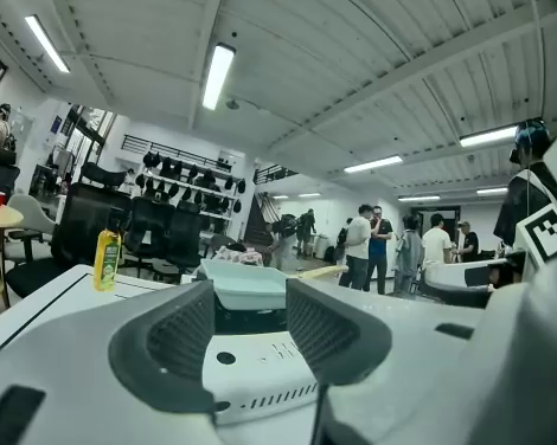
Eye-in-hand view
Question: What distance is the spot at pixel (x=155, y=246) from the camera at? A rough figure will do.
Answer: About 6 ft

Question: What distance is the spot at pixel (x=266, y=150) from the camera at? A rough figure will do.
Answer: About 13 ft

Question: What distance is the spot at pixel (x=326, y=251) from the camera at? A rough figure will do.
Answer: About 18 ft

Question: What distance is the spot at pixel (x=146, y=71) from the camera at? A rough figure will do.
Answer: About 5 ft

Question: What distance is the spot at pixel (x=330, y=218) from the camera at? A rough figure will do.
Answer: About 19 ft

